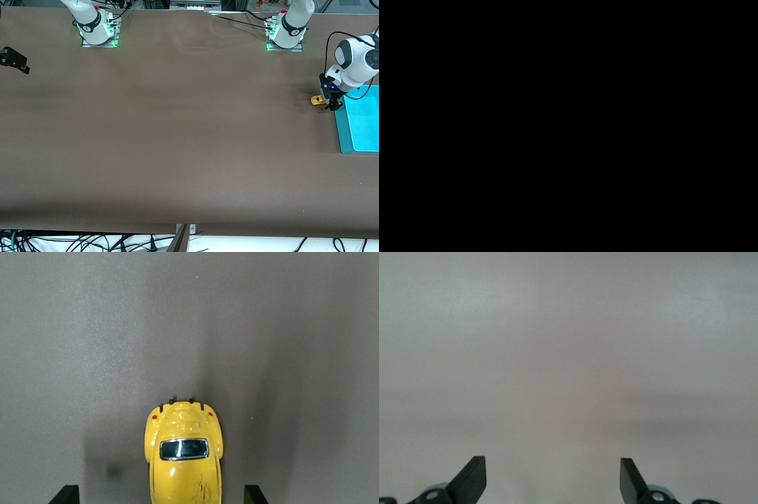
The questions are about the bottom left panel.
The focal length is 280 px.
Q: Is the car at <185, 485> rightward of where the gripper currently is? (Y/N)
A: Y.
